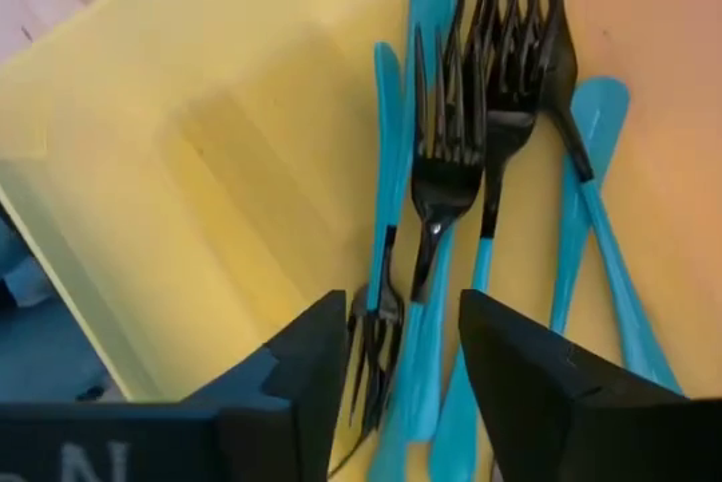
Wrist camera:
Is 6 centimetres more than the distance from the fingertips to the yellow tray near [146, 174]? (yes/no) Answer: no
